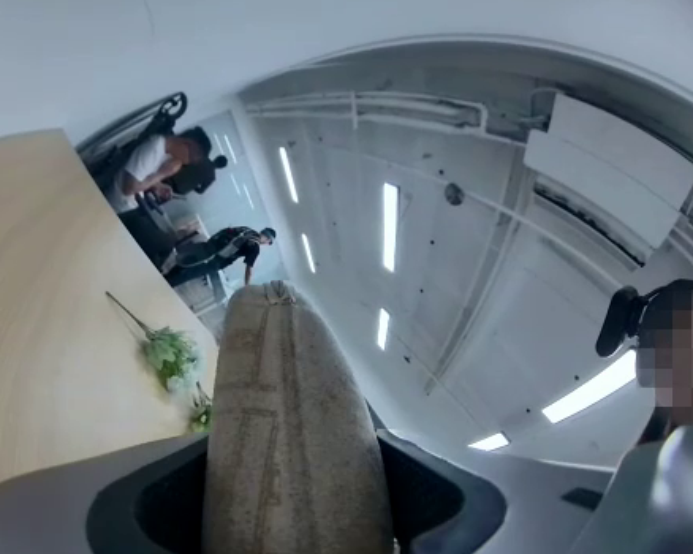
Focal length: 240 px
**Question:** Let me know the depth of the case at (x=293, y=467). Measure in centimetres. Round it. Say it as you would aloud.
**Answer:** Five centimetres.

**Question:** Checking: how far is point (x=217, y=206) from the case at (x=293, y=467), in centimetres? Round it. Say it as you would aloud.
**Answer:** Five hundred forty-eight centimetres.

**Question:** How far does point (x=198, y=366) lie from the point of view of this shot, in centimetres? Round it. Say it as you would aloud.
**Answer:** Forty-six centimetres.

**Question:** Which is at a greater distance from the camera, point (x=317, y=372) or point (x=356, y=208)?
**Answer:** Point (x=356, y=208).

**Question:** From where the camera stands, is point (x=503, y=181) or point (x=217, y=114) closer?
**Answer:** Point (x=503, y=181).

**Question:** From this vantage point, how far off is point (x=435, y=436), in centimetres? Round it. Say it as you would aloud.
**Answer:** Four hundred forty-one centimetres.

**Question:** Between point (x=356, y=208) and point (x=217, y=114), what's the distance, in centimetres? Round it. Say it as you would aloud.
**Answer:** Three hundred twenty-four centimetres.

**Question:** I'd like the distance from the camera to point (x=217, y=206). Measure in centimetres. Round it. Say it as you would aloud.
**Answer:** Four hundred fifty-seven centimetres.

